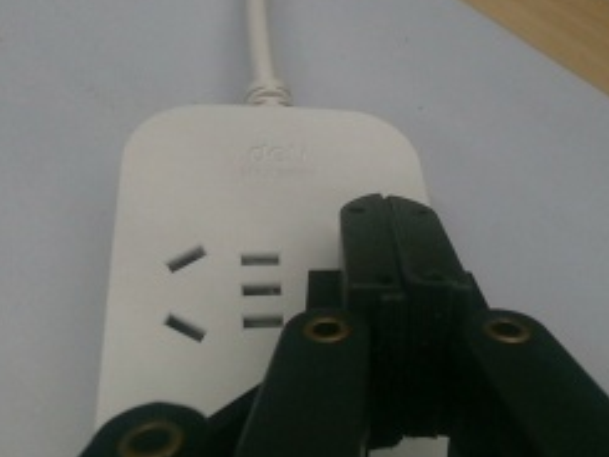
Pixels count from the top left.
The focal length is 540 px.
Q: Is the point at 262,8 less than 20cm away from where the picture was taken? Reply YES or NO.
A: YES.
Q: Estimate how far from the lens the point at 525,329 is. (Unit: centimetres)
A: 6.2
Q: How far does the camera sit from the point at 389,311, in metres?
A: 0.065
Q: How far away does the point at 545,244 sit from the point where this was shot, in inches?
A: 6.3
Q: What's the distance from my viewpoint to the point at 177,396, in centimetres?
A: 9.4
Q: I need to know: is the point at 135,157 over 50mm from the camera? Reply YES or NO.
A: YES.
